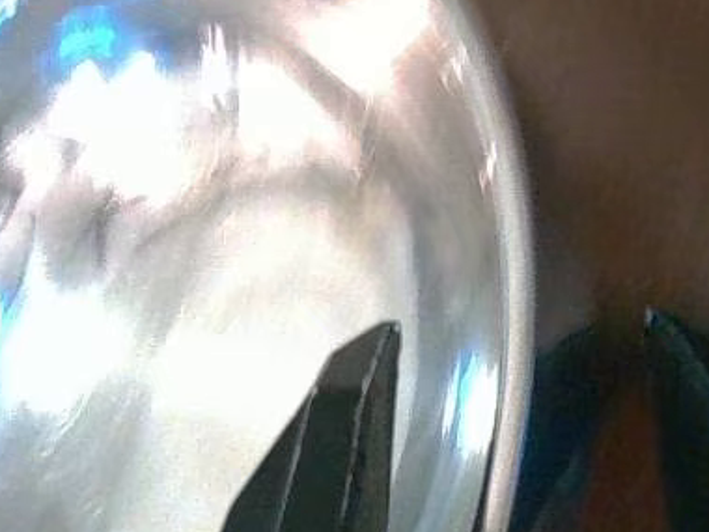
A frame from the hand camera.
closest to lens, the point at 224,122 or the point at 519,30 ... The point at 519,30
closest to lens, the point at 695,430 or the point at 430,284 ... The point at 695,430
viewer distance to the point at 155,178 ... 17.1 cm
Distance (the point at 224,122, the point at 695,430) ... 11.3 cm
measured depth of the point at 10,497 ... 17.7 cm
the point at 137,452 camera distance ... 16.4 cm
